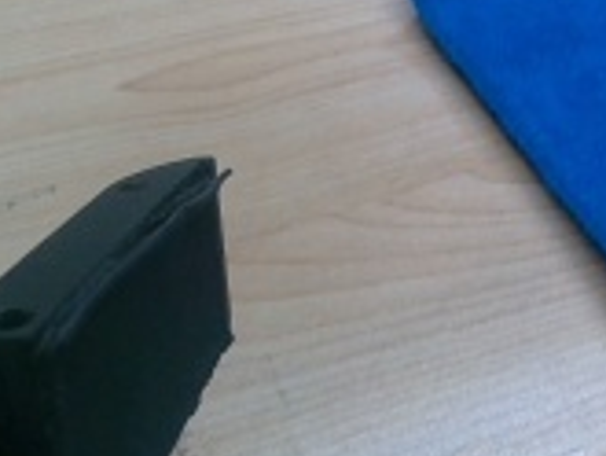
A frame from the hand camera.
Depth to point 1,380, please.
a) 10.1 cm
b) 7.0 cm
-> b
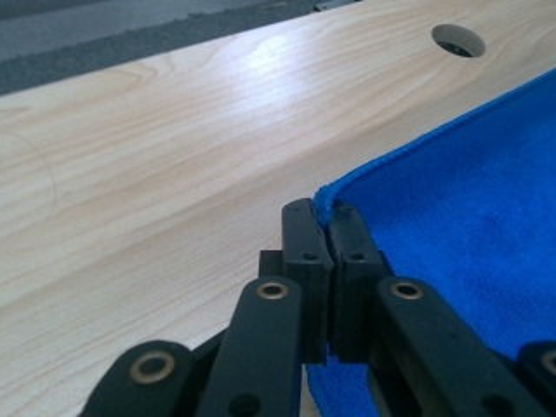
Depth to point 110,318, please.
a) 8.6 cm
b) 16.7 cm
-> b
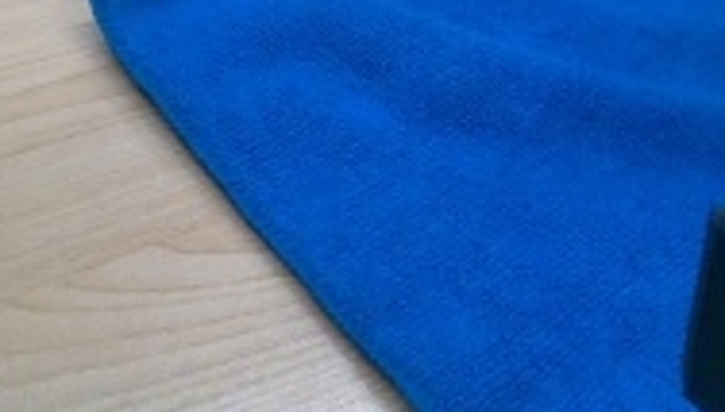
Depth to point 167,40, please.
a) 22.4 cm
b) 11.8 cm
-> a
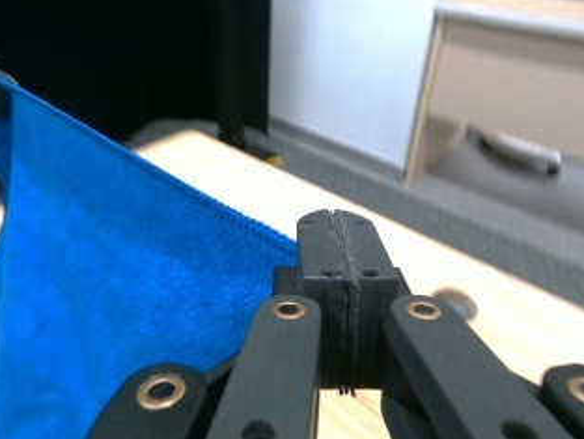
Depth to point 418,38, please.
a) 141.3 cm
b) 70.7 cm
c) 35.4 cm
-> a
